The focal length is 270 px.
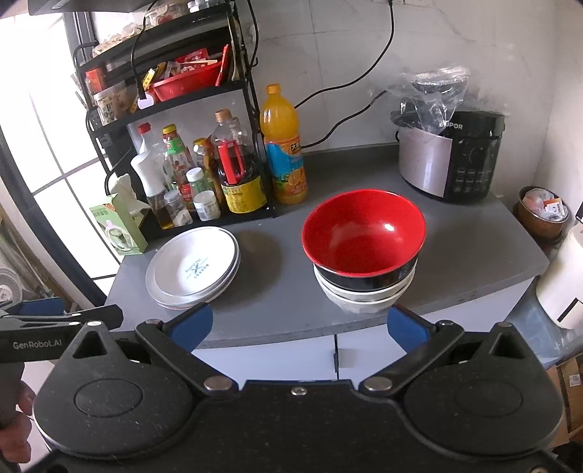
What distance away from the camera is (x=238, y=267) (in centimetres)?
53.7

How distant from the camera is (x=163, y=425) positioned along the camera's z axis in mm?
39

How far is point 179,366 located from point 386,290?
1.017 feet

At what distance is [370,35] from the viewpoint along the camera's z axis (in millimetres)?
537

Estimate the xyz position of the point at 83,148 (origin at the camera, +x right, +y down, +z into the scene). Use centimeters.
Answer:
(-72.2, -30.6, 65.4)

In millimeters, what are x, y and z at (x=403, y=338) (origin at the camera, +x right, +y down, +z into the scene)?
(45, 43, 106)

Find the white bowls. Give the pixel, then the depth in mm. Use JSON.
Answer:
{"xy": [364, 297], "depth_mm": 339}

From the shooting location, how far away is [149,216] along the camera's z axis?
27.80 inches

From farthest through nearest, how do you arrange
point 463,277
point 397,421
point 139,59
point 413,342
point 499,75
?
1. point 499,75
2. point 139,59
3. point 463,277
4. point 413,342
5. point 397,421

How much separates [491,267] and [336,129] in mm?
545

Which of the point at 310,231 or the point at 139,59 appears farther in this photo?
the point at 139,59

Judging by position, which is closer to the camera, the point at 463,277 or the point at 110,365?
the point at 110,365

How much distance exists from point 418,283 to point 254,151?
0.407 m

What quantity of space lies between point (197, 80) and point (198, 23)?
0.174 metres

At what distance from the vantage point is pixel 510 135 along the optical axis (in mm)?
747

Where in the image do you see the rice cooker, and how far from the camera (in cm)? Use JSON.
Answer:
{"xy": [452, 160], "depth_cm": 49.6}

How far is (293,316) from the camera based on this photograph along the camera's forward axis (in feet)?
1.444

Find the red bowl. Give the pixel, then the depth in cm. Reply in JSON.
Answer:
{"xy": [364, 233], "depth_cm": 42.9}

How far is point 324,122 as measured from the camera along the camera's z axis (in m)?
0.708

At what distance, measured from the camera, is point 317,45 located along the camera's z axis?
554 millimetres
